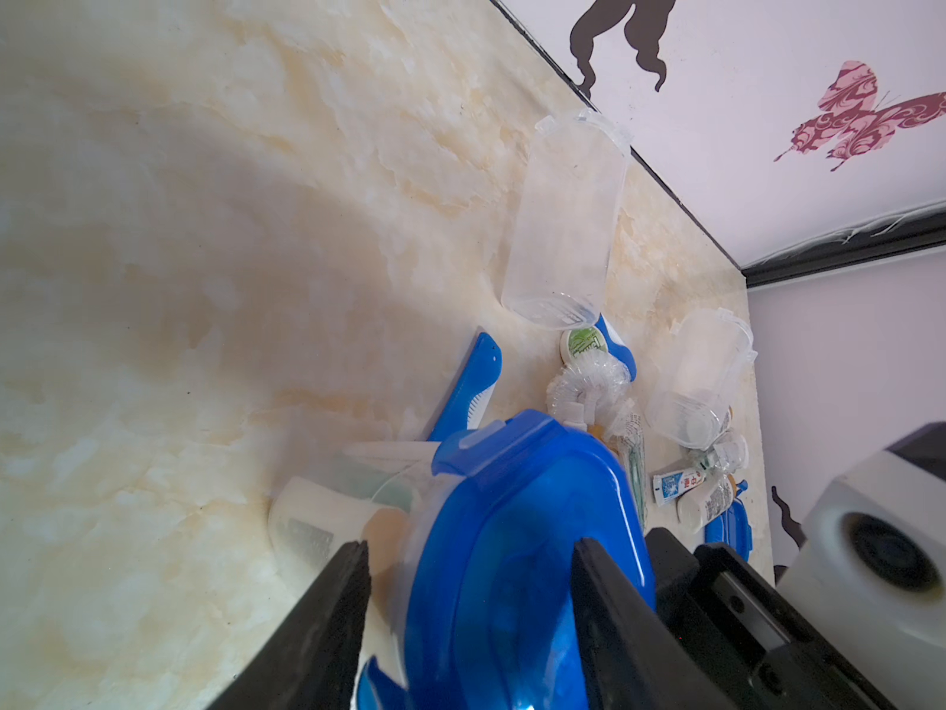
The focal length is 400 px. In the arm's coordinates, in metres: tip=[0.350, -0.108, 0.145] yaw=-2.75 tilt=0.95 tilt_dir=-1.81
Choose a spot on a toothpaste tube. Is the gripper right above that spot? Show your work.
Toothpaste tube: pixel (680, 483)
Where the gripper would land: (466, 564)
Gap right in the image ≈ 0.407 m
Gap up in the image ≈ -0.009 m, after correcting for the viewing angle (in raw pixels, the point is above the landing spot)
Image right, in the arm's axes = (cos(yaw), sin(yaw)) = (cos(-2.75), sin(-2.75)) = (-0.924, -0.382)
Image up, in the arm's axes = (-sin(yaw), cos(yaw)) = (0.382, -0.924)
Move = gap right × image right + gap up × image up = 0.407 × (-0.924, -0.382) + (-0.009) × (0.382, -0.924) = (-0.380, -0.147) m
Goal = tip + move = (0.350, -0.108) + (-0.380, -0.147) = (-0.030, -0.255) m
Distance to move = √((-0.380)² + (-0.147)²) = 0.407 m
Lined up (within 0.02 m)? 0.407 ≥ 0.02, so no
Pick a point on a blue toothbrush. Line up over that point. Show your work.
Blue toothbrush: pixel (470, 393)
Where the gripper would land: (466, 564)
Gap right in the image ≈ 0.106 m
Gap up in the image ≈ 0.059 m
Image right, in the arm's axes = (cos(yaw), sin(yaw)) = (cos(-2.75), sin(-2.75)) = (-0.924, -0.382)
Image up, in the arm's axes = (-sin(yaw), cos(yaw)) = (0.382, -0.924)
Move = gap right × image right + gap up × image up = 0.106 × (-0.924, -0.382) + 0.059 × (0.382, -0.924) = (-0.075, -0.095) m
Goal = tip + move = (0.350, -0.108) + (-0.075, -0.095) = (0.275, -0.203) m
Distance to move = √((-0.075)² + (-0.095)²) = 0.121 m
Lined up already (within 0.02 m)? 0.121 ≥ 0.02, so no
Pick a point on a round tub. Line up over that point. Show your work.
Round tub: pixel (585, 345)
Where the gripper would land: (466, 564)
Gap right in the image ≈ 0.232 m
Gap up in the image ≈ 0.109 m
Image right, in the arm's axes = (cos(yaw), sin(yaw)) = (cos(-2.75), sin(-2.75)) = (-0.924, -0.382)
Image up, in the arm's axes = (-sin(yaw), cos(yaw)) = (0.382, -0.924)
Move = gap right × image right + gap up × image up = 0.232 × (-0.924, -0.382) + 0.109 × (0.382, -0.924) = (-0.173, -0.189) m
Goal = tip + move = (0.350, -0.108) + (-0.173, -0.189) = (0.177, -0.297) m
Distance to move = √((-0.173)² + (-0.189)²) = 0.256 m
Lined up already (within 0.02 m)? 0.256 ≥ 0.02, so no
